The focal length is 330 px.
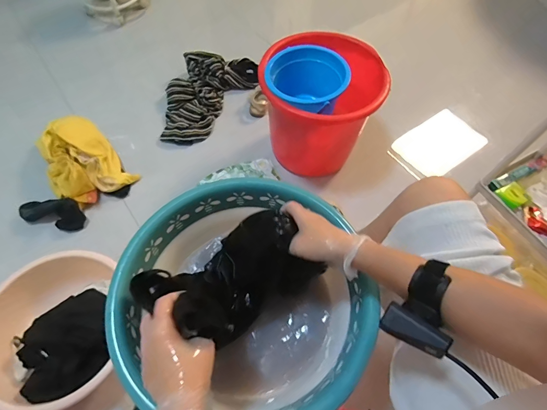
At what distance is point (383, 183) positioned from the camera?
104.6cm

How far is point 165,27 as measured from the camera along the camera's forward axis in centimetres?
186.7

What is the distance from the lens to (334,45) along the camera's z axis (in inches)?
35.13

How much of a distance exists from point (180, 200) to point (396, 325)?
368mm

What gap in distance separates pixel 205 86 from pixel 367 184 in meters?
0.651

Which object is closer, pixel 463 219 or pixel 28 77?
pixel 463 219

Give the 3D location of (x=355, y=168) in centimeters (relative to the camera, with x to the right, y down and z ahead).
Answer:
(26.8, -11.8, 105.9)

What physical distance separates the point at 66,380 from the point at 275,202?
54.6 centimetres

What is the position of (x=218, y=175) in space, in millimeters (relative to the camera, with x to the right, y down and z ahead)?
(-162, -88, 968)

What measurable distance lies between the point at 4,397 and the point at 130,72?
1614 mm

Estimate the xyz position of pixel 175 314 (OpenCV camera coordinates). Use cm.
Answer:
(-11.1, 12.5, 36.9)

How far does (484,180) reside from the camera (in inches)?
26.08

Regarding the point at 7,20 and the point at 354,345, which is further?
the point at 7,20

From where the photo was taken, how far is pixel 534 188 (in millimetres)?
683

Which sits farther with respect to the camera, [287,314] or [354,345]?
[287,314]

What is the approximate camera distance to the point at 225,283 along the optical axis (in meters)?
0.535

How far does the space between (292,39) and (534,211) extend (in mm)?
700

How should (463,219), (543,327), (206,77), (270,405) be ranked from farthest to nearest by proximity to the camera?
(206,77), (270,405), (463,219), (543,327)

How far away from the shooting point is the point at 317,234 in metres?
0.442

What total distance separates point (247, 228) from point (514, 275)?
0.377 metres

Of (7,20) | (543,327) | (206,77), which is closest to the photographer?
(543,327)

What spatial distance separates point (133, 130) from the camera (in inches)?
72.13

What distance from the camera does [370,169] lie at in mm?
1039
